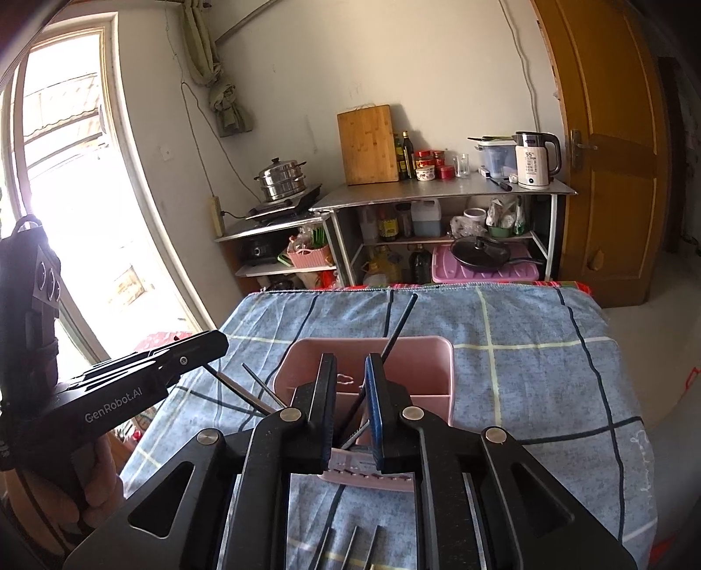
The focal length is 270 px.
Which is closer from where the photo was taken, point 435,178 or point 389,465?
point 389,465

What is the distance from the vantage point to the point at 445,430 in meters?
0.069

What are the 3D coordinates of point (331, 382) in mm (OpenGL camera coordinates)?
(-7, -34, -100)

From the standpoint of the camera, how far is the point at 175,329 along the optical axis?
6.632ft

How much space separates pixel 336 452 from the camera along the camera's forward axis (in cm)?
18.7

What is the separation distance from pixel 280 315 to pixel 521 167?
41.97 inches

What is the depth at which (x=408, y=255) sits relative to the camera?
1617mm

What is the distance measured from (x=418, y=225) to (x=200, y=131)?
4.589ft

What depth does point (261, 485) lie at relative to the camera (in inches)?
1.94

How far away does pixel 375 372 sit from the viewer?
0.341ft

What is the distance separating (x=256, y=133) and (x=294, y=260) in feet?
3.063

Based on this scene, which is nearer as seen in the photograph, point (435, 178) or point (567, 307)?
point (567, 307)

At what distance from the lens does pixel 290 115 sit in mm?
1359

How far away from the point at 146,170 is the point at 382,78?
132.4cm

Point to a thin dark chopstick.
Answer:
(397, 333)

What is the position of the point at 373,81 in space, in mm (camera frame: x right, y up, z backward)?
(134, 1167, -1135)

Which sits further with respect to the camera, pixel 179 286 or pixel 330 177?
pixel 330 177

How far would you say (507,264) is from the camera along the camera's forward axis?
114.8 centimetres
